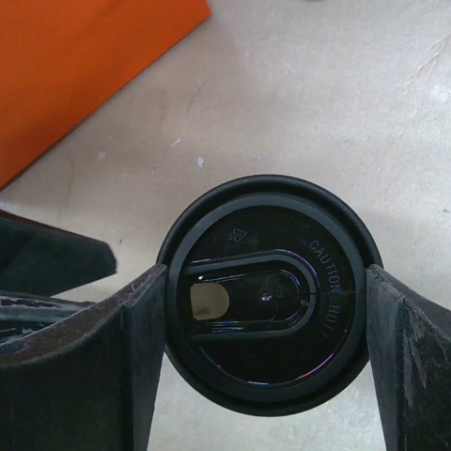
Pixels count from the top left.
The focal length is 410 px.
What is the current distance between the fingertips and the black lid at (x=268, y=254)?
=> About 10mm.
